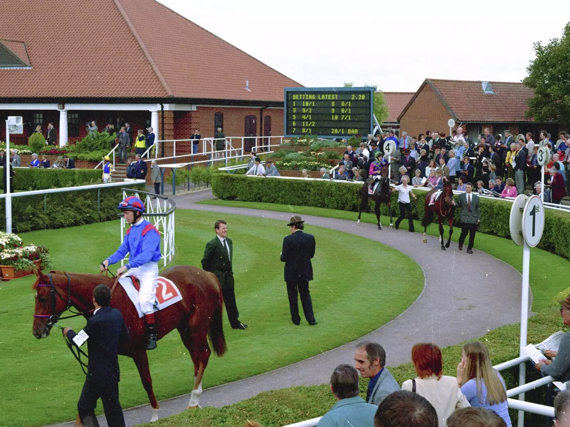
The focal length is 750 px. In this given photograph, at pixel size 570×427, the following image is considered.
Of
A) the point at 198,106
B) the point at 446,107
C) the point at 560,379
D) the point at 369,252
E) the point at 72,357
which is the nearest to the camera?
the point at 560,379

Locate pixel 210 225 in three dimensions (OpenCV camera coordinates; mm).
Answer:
(-2204, 365, 22019)

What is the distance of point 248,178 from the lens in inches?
1097

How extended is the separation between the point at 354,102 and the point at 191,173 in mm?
7485

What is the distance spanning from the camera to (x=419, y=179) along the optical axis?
82.3 ft

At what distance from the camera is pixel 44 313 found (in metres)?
7.70

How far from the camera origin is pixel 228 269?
11.6 meters

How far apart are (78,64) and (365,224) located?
2228 cm

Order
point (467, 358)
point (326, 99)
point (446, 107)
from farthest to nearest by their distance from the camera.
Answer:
point (446, 107), point (326, 99), point (467, 358)

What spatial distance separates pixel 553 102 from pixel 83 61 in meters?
28.5

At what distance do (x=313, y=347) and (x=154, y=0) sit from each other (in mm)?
36774

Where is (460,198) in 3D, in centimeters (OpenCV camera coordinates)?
(428, -37, 1828)

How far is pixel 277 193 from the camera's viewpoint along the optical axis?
2745 centimetres

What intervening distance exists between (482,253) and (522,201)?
10.9 meters

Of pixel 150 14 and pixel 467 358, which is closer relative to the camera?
pixel 467 358

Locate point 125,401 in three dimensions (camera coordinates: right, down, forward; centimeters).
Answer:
(-185, 218, 863)

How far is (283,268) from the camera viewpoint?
16407mm

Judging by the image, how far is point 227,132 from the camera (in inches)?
1625

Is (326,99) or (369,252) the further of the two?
(326,99)

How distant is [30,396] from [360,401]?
5.35 meters

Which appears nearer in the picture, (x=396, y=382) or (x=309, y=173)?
(x=396, y=382)

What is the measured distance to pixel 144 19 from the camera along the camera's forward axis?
135 ft

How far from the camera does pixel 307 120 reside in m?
32.9
